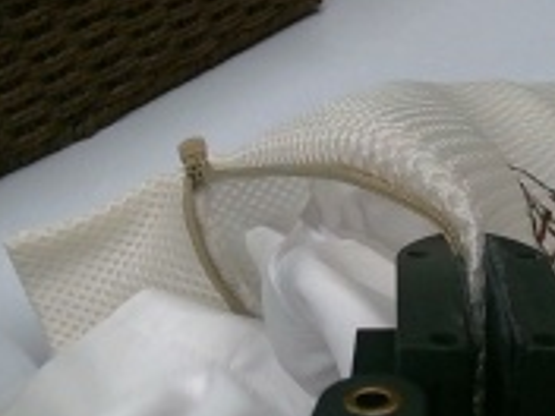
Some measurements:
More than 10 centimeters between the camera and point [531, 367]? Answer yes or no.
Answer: no
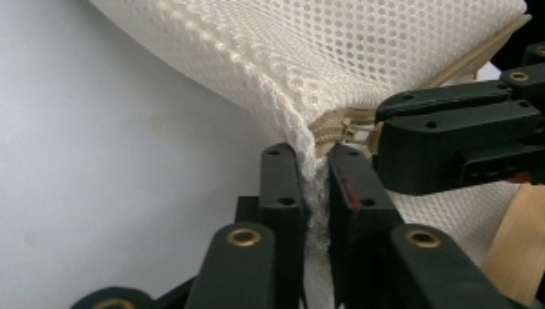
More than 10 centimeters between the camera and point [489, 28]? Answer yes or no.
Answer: yes
